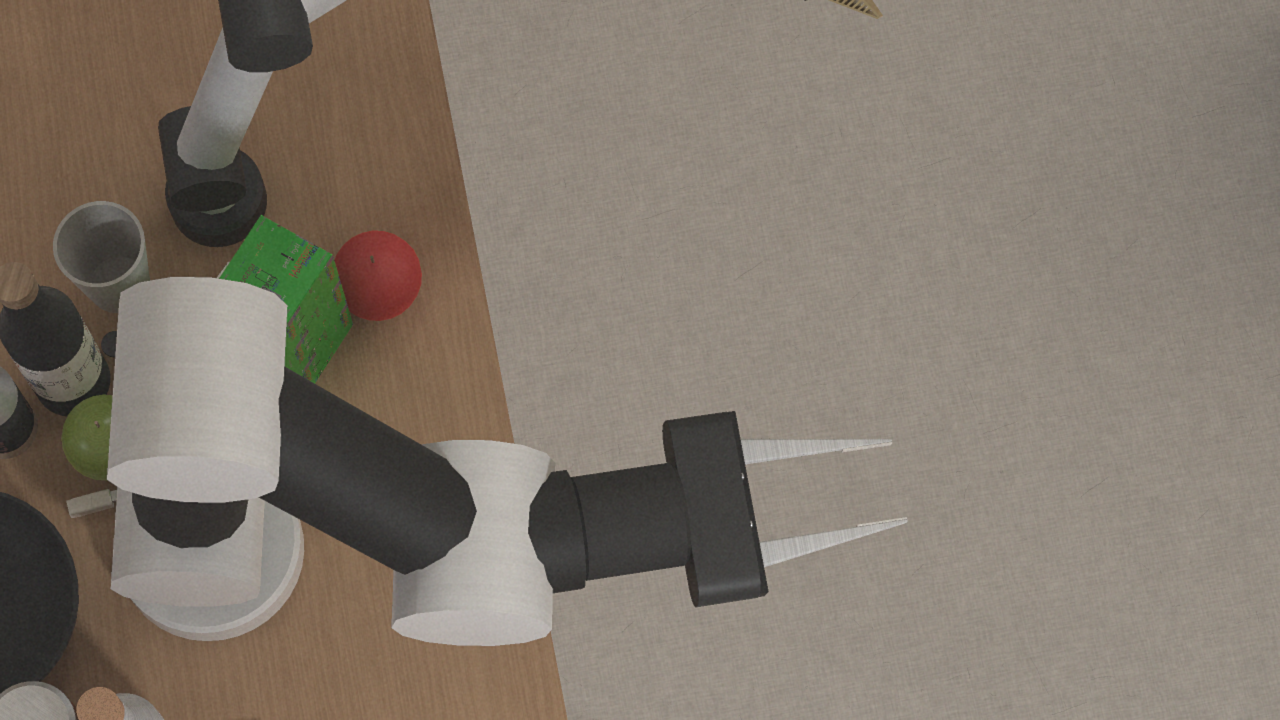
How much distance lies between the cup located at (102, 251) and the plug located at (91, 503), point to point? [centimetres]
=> 20 centimetres
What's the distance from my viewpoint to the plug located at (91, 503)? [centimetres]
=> 230 centimetres
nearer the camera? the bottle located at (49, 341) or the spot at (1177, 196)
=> the bottle located at (49, 341)
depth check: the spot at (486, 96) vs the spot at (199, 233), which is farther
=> the spot at (486, 96)
